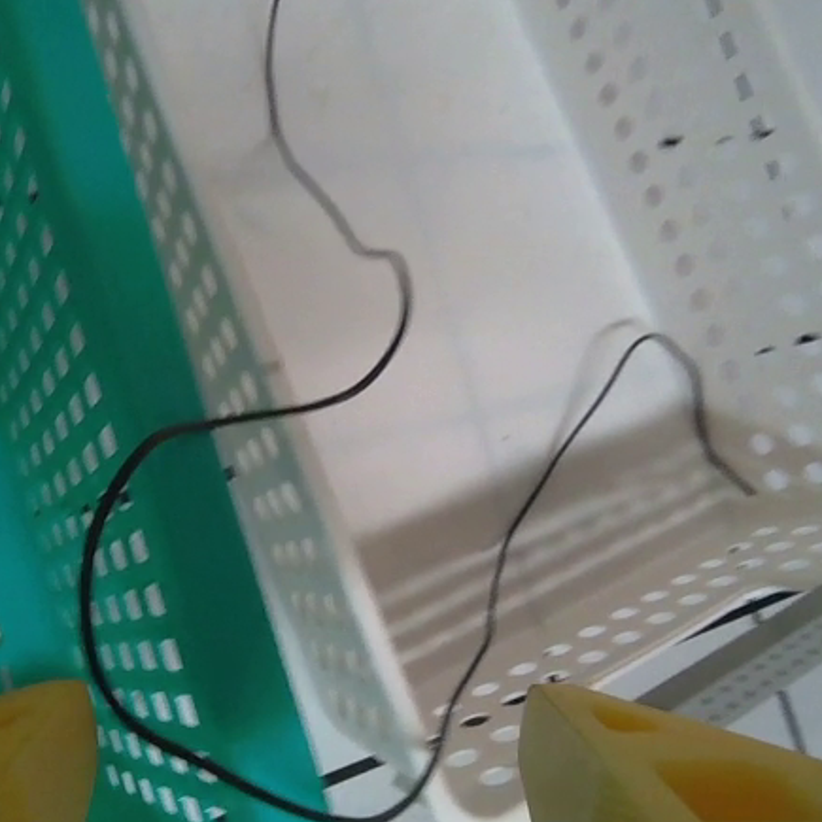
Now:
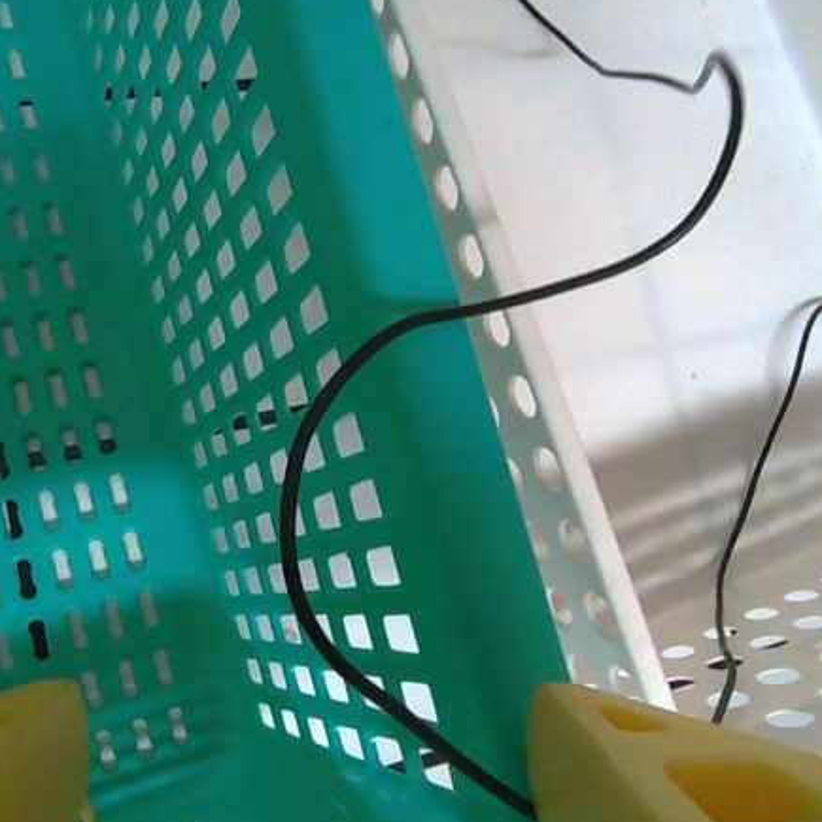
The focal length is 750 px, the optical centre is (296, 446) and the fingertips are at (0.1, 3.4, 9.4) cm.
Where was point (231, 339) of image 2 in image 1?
[58, 449]
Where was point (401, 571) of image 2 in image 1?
[181, 659]
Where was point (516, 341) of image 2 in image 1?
[289, 449]
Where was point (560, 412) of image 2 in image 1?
[328, 506]
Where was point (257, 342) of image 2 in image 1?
[75, 457]
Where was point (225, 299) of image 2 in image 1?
[51, 415]
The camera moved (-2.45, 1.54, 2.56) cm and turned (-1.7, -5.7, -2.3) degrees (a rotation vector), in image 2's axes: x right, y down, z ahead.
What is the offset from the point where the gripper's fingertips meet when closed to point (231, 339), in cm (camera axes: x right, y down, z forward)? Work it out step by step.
Same point in image 1: (58, 449)
Lens distortion: small
Corrected for the turn = (58, 449) rotated by (1.7, 5.7, 2.3) degrees = (138, 419)
Disparity in x = 138 - 231 = -93 px
Pixels from centre = 138 - 296 = -158 px
Depth = (focal length × move right - pixels from centre × move ahead) / disparity = (750 × (-2.45) - (-158) × 2.56) / (-93) = (-1837.5 - (-404.48)) / (-93) = -1433.02 / (-93) = 15.4 cm
Right of the camera = (x - centre x) × depth / focal length = (231 - 296) × 15.4 / 750 = -1.3 cm
Down from the camera = (y - centre y) × depth / focal length = (339 - 446) × 15.4 / 750 = -2.2 cm
Offset = (right, down, depth) - fingertips = (-1.3, -2.2, 15.4) - (0.1, 3.4, 9.4) = (-1.4, -5.6, 6.0) cm
Would closing now pinch that exact spot? no
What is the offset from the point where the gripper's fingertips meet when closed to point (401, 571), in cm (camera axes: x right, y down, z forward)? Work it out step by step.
Same point in image 1: (181, 659)
Lens distortion: small
Corrected for the turn = (181, 659) rotated by (1.7, 5.7, 2.3) degrees = (249, 630)
Disparity in x = 249 - 401 = -152 px
Pixels from centre = 249 - 296 = -47 px
Depth = (focal length × move right - pixels from centre × move ahead) / disparity = (750 × (-2.45) - (-47) × 2.56) / (-152) = (-1837.5 - (-120.32)) / (-152) = -1717.18 / (-152) = 11.3 cm
Right of the camera = (x - centre x) × depth / focal length = (401 - 296) × 11.3 / 750 = 1.6 cm
Down from the camera = (y - centre y) × depth / focal length = (571 - 446) × 11.3 / 750 = 1.9 cm
Offset = (right, down, depth) - fingertips = (1.6, 1.9, 11.3) - (0.1, 3.4, 9.4) = (1.5, -1.5, 1.9) cm
Would closing now pinch that exact spot? no
